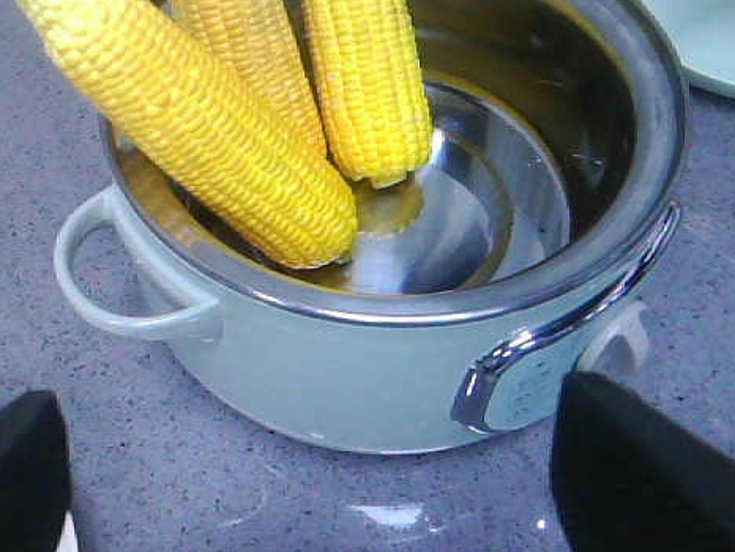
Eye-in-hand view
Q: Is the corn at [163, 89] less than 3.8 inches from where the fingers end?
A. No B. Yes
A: A
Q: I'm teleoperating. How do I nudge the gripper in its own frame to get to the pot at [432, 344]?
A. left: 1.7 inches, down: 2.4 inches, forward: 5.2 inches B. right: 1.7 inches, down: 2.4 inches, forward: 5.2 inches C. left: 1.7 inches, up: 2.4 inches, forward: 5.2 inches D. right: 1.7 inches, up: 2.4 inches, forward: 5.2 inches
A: B
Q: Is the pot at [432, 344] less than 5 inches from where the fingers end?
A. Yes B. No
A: B
